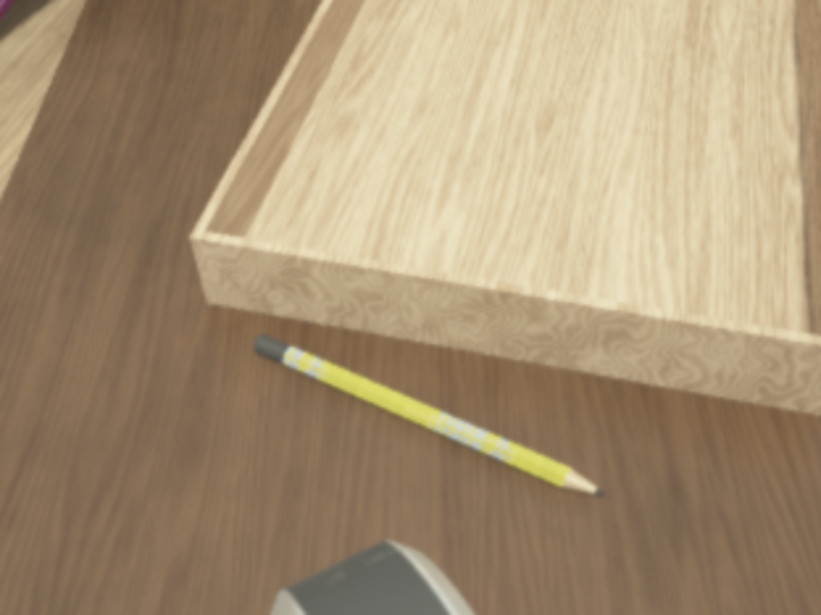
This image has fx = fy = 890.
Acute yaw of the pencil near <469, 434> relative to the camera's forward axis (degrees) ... 62
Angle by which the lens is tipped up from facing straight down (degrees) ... 42
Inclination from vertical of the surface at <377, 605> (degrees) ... 67
